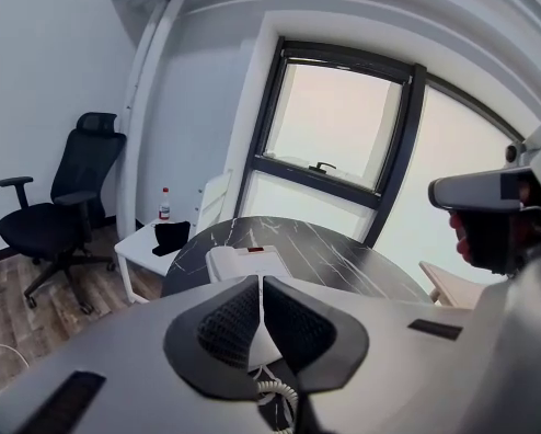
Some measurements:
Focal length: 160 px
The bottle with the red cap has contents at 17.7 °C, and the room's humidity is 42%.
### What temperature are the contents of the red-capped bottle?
17.7 °C

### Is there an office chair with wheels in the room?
Yes, on the left

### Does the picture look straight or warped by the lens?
Warped, like a fisheye view

### hey which is further back, the round black marble bench seen at (352, 260) or the point seen at (138, 244)
Answer in a sentence.
Out of the round black marble bench seen at (352, 260) and the point seen at (138, 244), the one further from the camera is the point seen at (138, 244).

### Please tell me the depth of point (162, 264) as seen from the camera. Answer in a sentence.
The distance between the camera and point (162, 264) comes out to 68.3 centimeters.

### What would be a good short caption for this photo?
Gripper over a white corded phone

